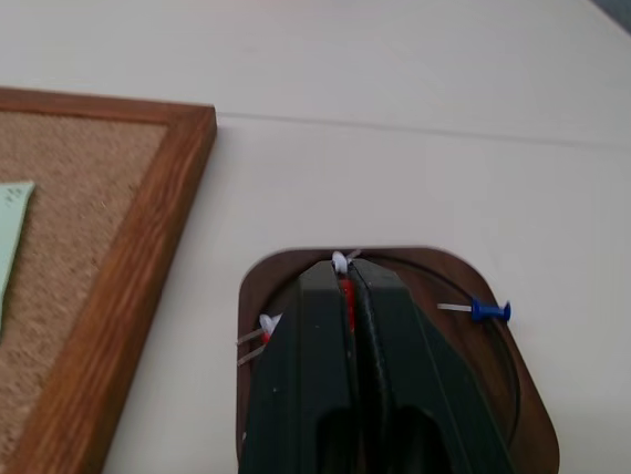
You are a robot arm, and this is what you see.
Prompt: is the dark brown tray at (496, 378) further away than 10 inches from cam
Yes or no?
Response: no

Prompt: Find the distance between the dark brown tray at (496, 378) and the blue pin at (488, 312). Reply in plain English.
Response: As the crow flies, the dark brown tray at (496, 378) to the blue pin at (488, 312) is 0.9 inches.

Prompt: For this image, is the blue pin at (488, 312) less than 4.6 inches away from the camera? Yes or no?
Response: no

Prompt: Is pixel (236, 43) at less than 30 inches from the camera? Yes or no?
Response: yes

Prompt: Depth-wise, pixel (329, 207) or pixel (556, 431): which comes first? Reply in plain English.
Response: Between pixel (329, 207) and pixel (556, 431), the one closer to the camera is pixel (556, 431).

